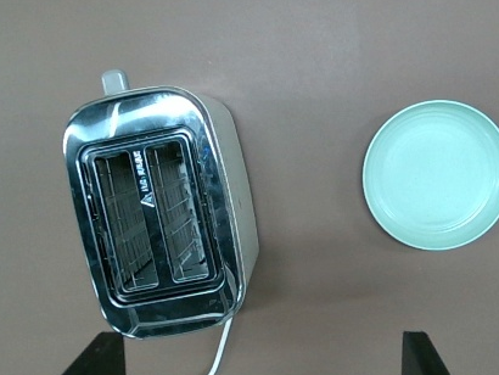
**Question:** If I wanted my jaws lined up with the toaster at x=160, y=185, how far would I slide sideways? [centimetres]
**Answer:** left: 12.4

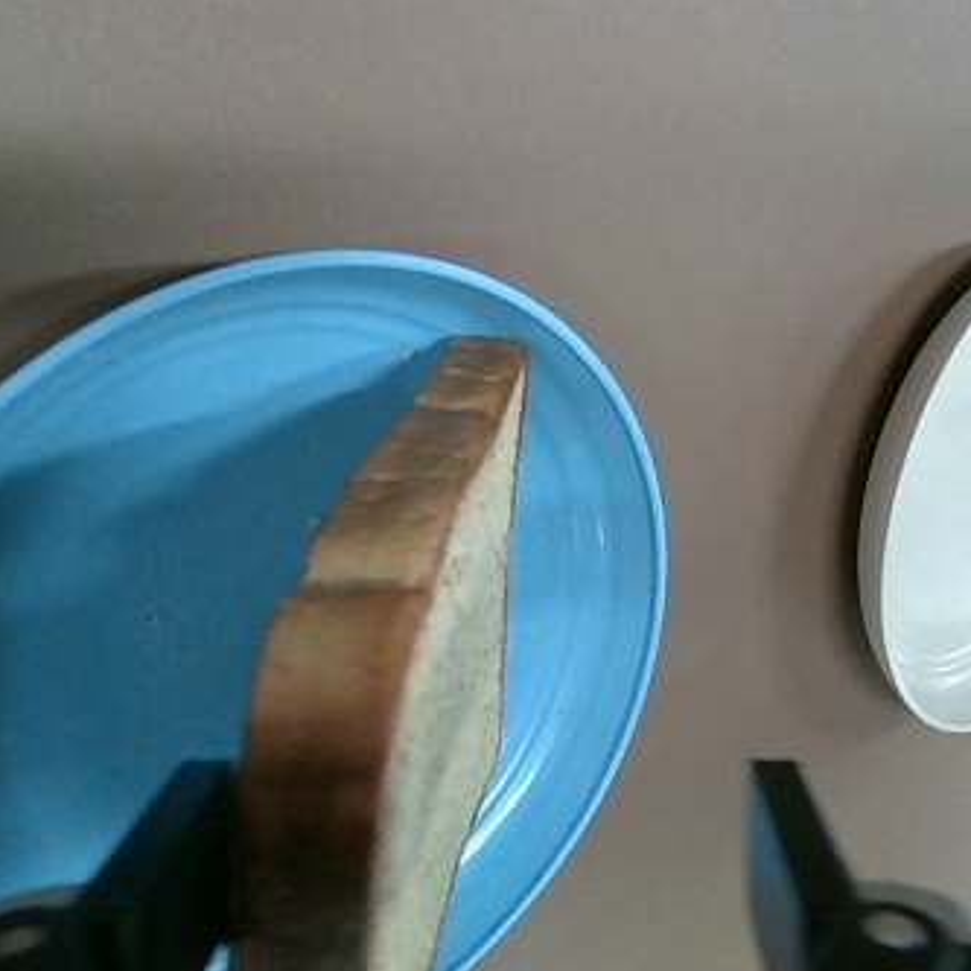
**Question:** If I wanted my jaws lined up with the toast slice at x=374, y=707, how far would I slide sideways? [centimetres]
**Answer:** left: 1.3

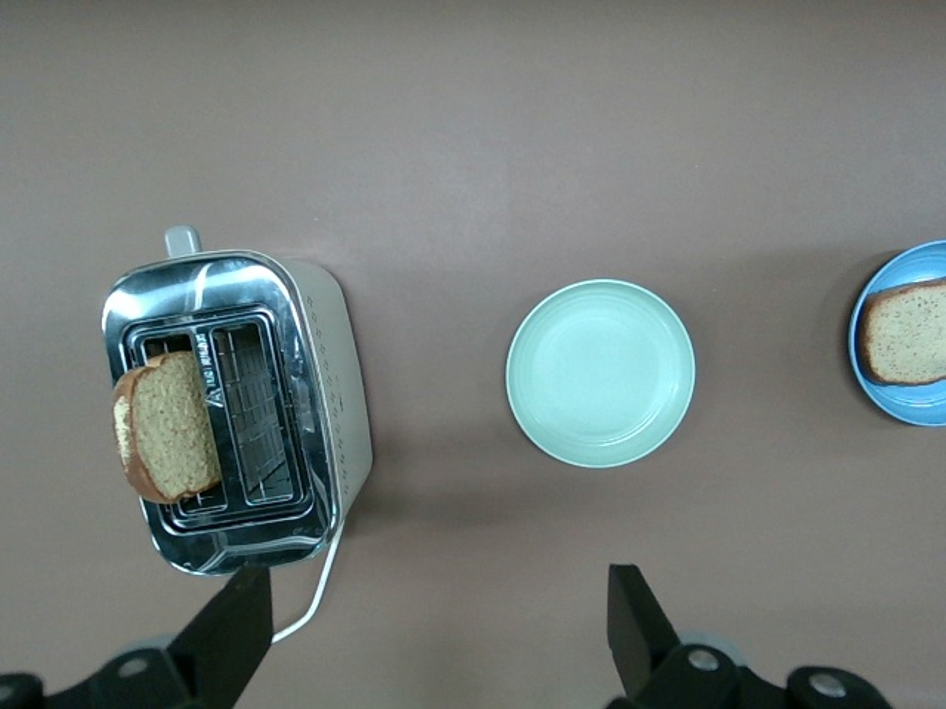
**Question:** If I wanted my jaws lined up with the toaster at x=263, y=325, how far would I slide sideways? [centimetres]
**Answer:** left: 14.9

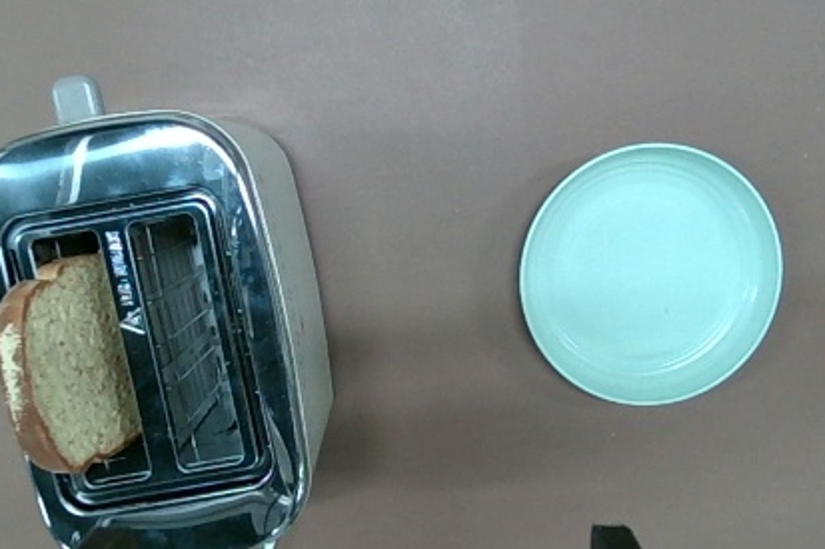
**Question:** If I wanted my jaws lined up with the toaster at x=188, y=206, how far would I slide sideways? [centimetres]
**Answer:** left: 10.7

